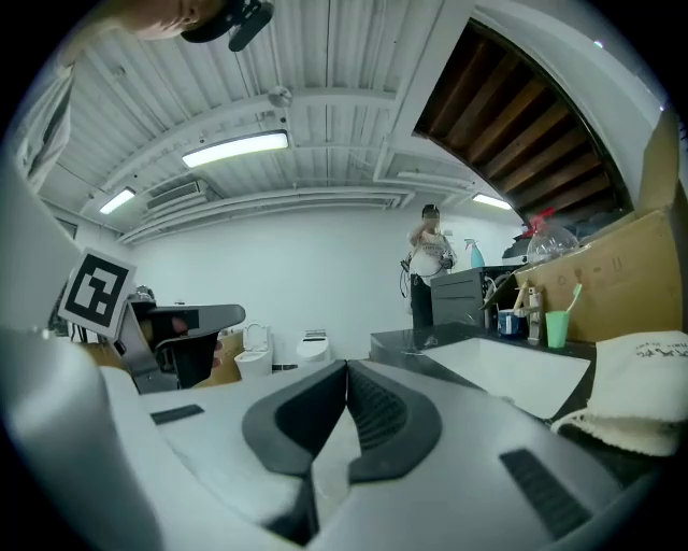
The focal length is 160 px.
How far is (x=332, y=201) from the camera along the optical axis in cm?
245.9

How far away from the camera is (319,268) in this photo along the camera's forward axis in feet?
8.045

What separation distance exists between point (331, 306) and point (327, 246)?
918mm

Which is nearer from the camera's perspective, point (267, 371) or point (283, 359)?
point (267, 371)

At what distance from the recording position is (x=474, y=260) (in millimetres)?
824

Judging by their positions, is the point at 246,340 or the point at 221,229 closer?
the point at 246,340

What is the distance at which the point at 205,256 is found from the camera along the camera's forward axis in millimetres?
2296

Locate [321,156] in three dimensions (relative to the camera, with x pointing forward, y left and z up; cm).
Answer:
(187.5, 32.7, 166.2)

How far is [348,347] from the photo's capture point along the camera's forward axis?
2334 mm

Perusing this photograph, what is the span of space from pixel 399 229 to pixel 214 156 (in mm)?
2760

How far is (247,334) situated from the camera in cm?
198.9

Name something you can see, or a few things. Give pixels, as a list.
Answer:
- bag (645,398)
- sink (516,372)

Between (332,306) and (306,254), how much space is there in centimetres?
88.8

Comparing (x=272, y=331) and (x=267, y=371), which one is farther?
(x=272, y=331)

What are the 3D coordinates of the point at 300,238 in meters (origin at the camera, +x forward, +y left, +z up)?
(2.482, 0.726, 0.655)

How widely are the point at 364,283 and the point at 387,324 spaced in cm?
72.7

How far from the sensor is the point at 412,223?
8.848ft

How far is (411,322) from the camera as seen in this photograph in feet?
8.092
